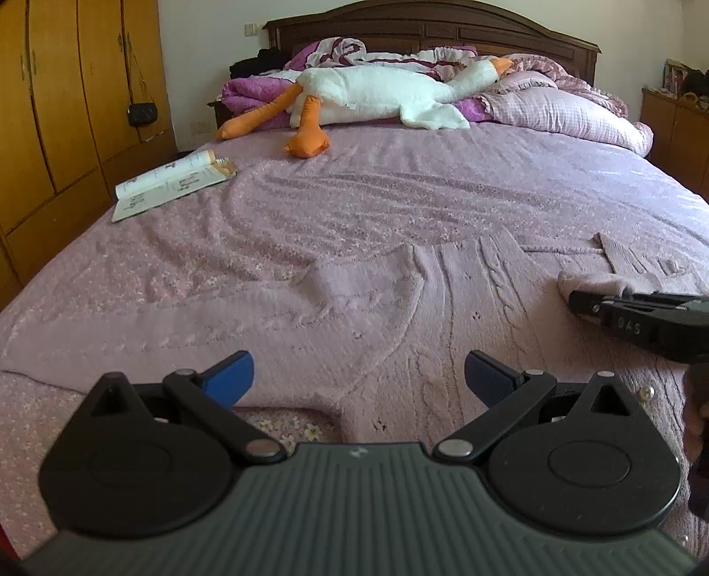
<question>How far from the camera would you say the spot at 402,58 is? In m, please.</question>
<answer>I'd say 1.398 metres.</answer>
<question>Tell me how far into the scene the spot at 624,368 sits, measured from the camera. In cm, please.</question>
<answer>19.7 centimetres or so.</answer>
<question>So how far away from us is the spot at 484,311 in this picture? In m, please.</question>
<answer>Close to 0.267 metres.</answer>
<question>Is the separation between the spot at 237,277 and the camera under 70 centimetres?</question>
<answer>yes</answer>
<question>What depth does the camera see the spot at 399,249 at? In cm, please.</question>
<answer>About 33.6 centimetres from the camera.</answer>
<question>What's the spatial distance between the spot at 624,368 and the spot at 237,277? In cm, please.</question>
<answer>Around 37.8 centimetres.</answer>
